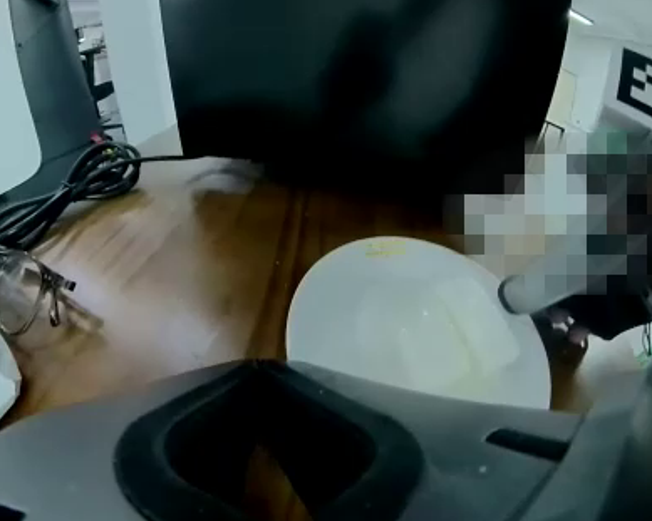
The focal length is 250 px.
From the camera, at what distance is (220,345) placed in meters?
0.129

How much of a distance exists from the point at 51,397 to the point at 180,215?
17.6 centimetres

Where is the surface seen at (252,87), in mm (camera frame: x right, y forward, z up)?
(-64, 205, 169)

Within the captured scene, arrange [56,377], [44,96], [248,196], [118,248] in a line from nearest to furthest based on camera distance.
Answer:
[56,377], [118,248], [248,196], [44,96]

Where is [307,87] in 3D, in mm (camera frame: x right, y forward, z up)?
(-11, 210, 163)

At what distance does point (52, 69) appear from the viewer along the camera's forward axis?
448 mm

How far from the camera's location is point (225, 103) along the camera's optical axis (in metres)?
0.212

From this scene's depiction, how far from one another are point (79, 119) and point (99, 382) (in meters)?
1.282

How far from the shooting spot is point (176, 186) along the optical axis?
0.237 metres

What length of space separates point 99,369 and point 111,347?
0.014 m

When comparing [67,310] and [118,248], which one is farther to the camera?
[118,248]

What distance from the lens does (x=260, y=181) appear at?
0.266 metres

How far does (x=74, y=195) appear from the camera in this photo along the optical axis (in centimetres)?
16.9

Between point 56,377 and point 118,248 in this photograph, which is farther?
point 118,248

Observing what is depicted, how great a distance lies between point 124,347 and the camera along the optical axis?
0.363ft

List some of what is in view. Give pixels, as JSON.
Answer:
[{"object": "plate", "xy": [418, 324]}]

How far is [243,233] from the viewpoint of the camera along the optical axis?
0.653 ft

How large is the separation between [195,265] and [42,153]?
1150 mm
